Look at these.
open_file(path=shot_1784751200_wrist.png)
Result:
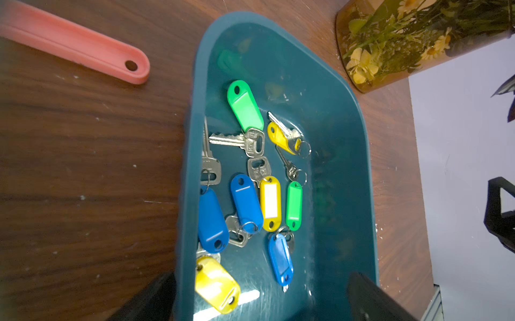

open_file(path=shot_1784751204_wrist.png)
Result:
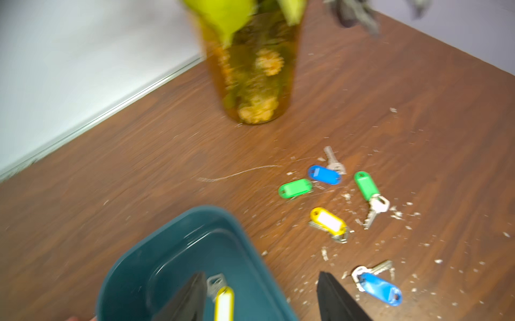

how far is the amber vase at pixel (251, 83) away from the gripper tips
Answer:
From the fingertips, the distance to the amber vase at pixel (251, 83) comes to 9.6 inches.
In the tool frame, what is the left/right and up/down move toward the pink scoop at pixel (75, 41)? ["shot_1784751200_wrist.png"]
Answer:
To face the pink scoop at pixel (75, 41) head-on, the hand should translate 4.0 inches to the left and 4.1 inches up.
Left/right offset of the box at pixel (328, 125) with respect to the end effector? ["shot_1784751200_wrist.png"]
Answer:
The left/right gap between the gripper fingers and the box at pixel (328, 125) measures 2.9 inches to the right.
